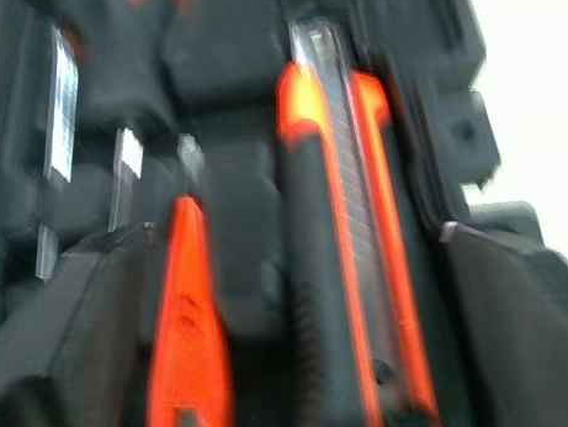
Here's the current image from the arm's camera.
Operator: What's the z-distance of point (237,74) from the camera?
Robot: Maybe 5.5 in.
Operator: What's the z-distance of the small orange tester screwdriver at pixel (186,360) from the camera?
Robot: Maybe 4.1 in.
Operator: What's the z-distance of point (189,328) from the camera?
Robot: Maybe 4.3 in.
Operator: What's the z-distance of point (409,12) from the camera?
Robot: Maybe 5.3 in.
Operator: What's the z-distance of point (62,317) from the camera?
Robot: Maybe 2.5 in.
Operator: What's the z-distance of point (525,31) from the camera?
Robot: Maybe 5.9 in.
